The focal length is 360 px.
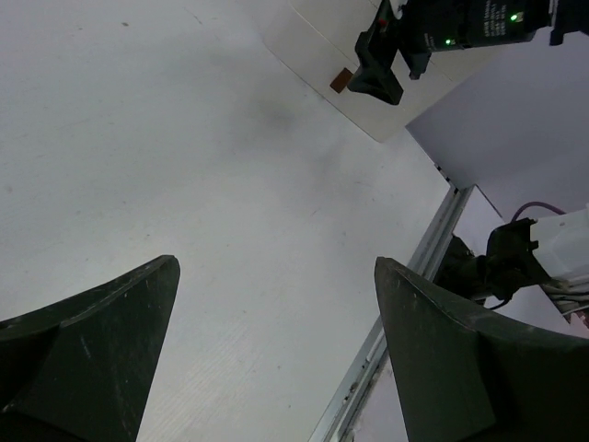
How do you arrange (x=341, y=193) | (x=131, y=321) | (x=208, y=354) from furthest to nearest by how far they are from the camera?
(x=341, y=193), (x=208, y=354), (x=131, y=321)

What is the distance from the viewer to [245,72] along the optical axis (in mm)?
517

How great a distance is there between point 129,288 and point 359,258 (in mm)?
412

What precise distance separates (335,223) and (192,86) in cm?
25.6

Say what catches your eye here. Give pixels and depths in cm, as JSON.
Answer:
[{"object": "bin", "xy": [308, 41], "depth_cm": 54.0}]

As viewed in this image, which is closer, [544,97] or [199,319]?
[199,319]

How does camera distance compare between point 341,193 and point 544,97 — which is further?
point 544,97

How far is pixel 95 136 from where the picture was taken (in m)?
0.35

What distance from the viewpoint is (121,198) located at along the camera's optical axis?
345mm

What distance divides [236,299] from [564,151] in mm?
658

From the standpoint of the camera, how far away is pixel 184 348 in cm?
32.2

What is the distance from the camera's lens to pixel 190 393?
309mm

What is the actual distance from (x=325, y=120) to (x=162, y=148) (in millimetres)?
283

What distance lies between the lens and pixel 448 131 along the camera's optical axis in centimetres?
74.0

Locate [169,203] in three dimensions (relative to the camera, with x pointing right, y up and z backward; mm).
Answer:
(-121, 22, -371)

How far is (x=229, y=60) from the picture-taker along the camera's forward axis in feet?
1.67

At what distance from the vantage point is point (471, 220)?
27.68 inches

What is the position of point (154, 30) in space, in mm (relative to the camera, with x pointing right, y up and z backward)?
(-169, 246, -454)
